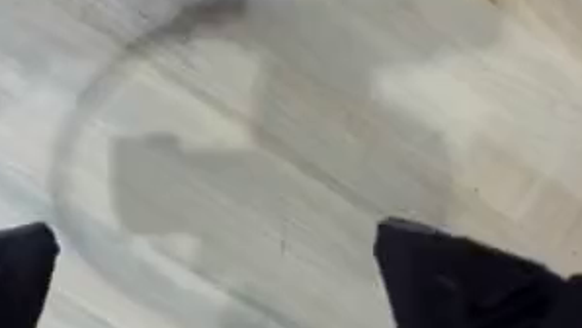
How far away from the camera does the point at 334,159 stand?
1.388ft

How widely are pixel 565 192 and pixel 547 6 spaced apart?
11.0cm

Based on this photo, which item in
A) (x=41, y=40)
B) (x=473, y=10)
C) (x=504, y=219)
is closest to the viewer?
(x=41, y=40)

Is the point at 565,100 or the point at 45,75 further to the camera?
the point at 565,100

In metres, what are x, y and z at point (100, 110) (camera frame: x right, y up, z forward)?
(-0.109, 0.031, 0.399)

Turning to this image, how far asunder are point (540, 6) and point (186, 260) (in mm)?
248

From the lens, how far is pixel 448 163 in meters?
0.432

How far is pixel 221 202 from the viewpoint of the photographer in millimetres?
420

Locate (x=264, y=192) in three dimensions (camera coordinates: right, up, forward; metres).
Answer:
(-0.016, -0.017, 0.422)

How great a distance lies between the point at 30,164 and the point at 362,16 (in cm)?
20.7

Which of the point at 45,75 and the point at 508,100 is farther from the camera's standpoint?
the point at 508,100

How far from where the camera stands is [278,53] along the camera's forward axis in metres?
0.406

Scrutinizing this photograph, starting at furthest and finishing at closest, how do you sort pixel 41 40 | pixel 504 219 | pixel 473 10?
pixel 504 219 → pixel 473 10 → pixel 41 40

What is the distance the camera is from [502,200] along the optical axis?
1.449 ft

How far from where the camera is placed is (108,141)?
1.323ft

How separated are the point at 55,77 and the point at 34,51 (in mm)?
18

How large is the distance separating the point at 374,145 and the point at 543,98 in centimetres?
10.0

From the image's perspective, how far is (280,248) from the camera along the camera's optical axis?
43.1cm

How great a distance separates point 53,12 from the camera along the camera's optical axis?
15.14 inches

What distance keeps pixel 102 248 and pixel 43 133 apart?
77 mm

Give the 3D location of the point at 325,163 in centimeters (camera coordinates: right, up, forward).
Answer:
(1.9, 0.0, 42.3)

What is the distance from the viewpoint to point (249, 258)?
0.430 meters
